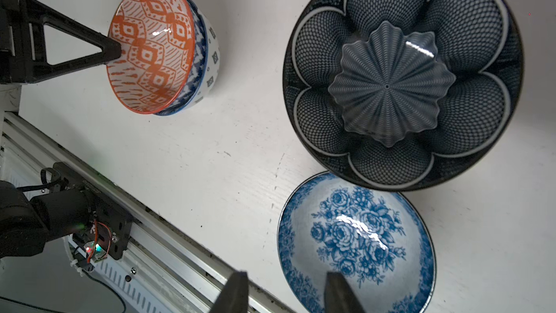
Check whether the navy petal bowl near (402, 71) sits less than 190mm away from the jaw tips. True or false?

True.

How far should you strafe to line up with the floral bowl near (355, 253) in mm? A rough figure will do. Tell me briefly.

Looks like 67mm to the right.

how much further does the gripper need to advance to be level with the floral bowl near (355, 253)
Answer in mm. A rough figure will do. Tell me briefly.

110mm more.

